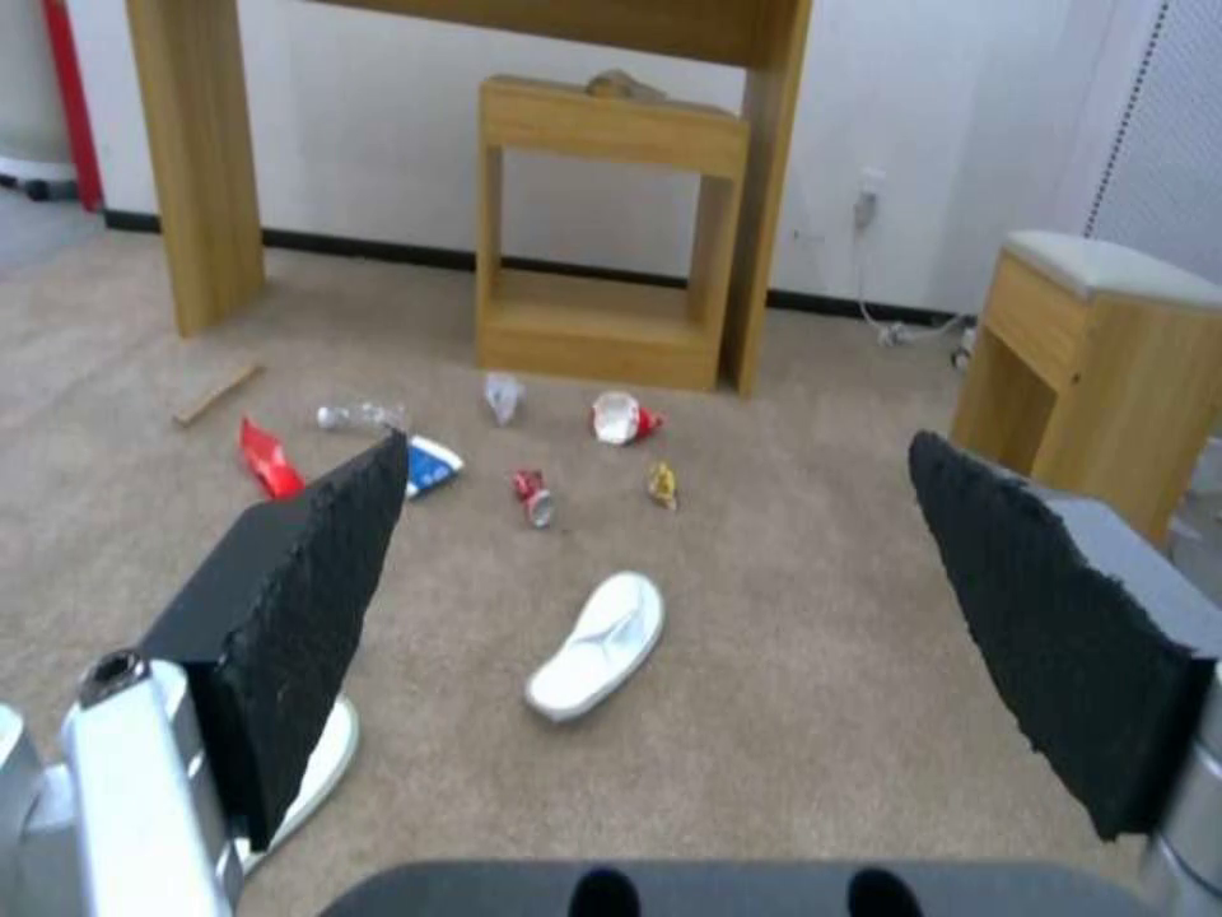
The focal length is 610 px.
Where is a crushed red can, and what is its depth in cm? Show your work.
Pixel: (532, 492)
Edges: (523, 470), (546, 525)
Span in the image = √((546 − 523)² + (525 − 470)²) = 60 px
Real span ≈ 9.9 cm
Depth = focal length × real span / span in the image = 610 × 9.9 / 60 = 100.7 cm
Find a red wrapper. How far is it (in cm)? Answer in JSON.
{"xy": [261, 447], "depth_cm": 103.8}
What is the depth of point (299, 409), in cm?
122.9
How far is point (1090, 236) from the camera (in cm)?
142.8
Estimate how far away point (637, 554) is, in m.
1.012
